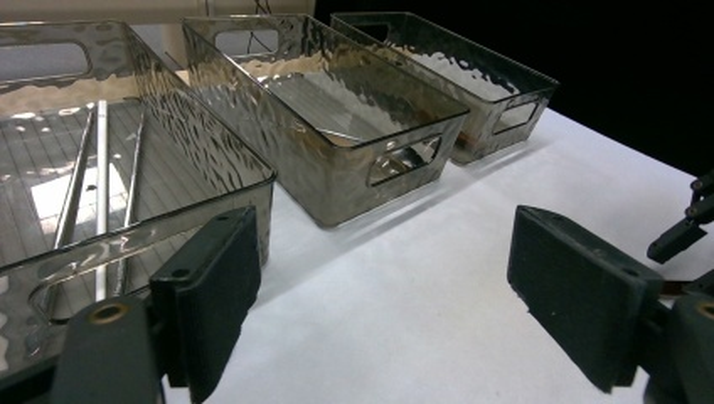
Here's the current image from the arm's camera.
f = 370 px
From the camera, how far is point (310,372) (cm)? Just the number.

20.0

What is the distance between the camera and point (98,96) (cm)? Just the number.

35.1

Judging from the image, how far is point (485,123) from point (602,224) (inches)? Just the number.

6.0

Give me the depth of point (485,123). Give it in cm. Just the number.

36.0

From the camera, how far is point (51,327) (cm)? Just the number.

16.0

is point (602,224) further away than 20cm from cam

Yes.

